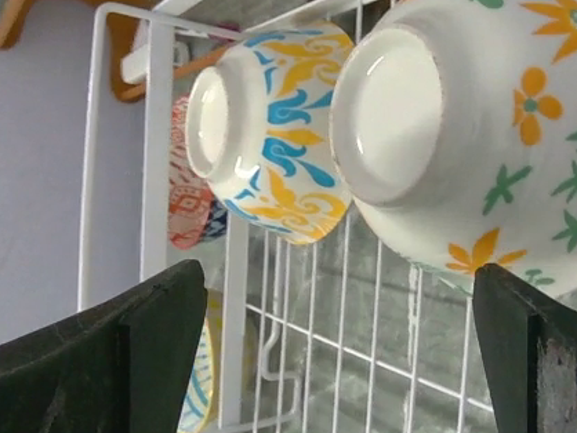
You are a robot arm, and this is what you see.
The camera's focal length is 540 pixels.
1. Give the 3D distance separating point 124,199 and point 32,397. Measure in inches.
27.2in
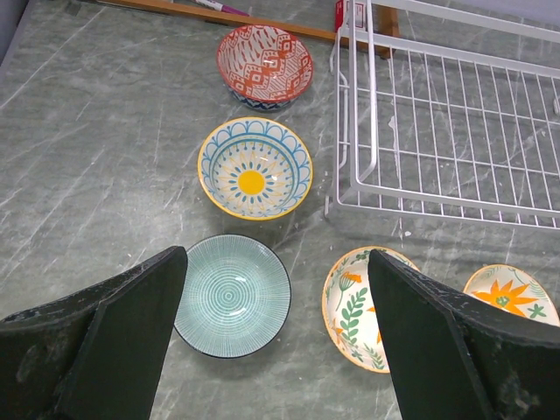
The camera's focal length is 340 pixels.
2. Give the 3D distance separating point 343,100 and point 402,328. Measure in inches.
17.0in
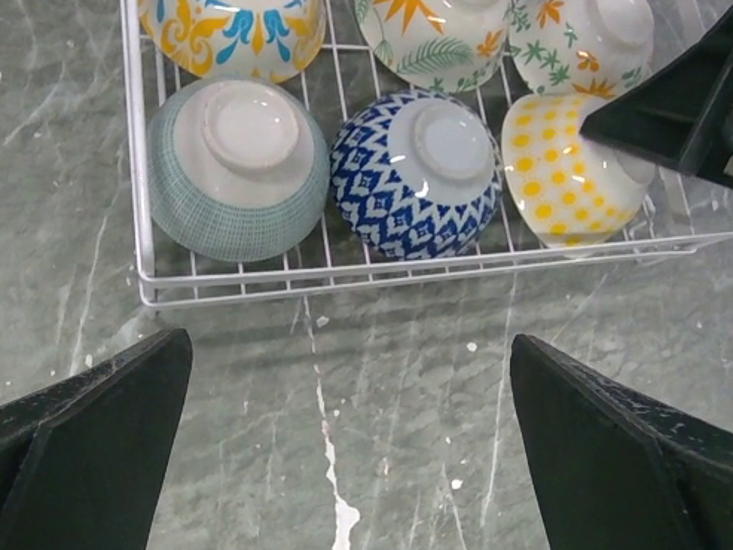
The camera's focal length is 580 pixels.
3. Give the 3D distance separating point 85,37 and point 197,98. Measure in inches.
5.7in
